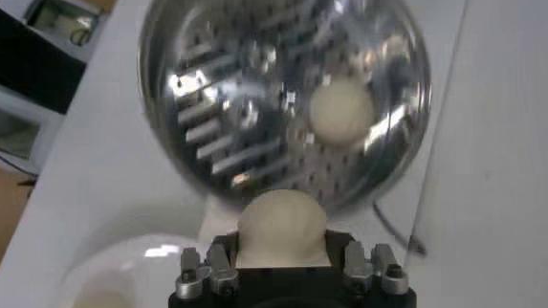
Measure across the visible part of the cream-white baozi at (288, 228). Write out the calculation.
True span ~ 6.2 cm
Edge pixels: (238, 228), (325, 228)
Apparent span = 325 - 238 = 87 px
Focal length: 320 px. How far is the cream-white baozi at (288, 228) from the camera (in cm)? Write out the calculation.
Distance from the camera = focal length * true span / apparent span = 320 * 6.2 / 87 = 22.8 cm
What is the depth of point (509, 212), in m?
0.464
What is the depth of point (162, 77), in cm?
33.8
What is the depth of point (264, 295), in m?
0.146
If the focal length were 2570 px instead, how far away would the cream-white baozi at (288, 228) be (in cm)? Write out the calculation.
Distance from the camera = focal length * true span / apparent span = 2570 * 6.2 / 87 = 183.1 cm
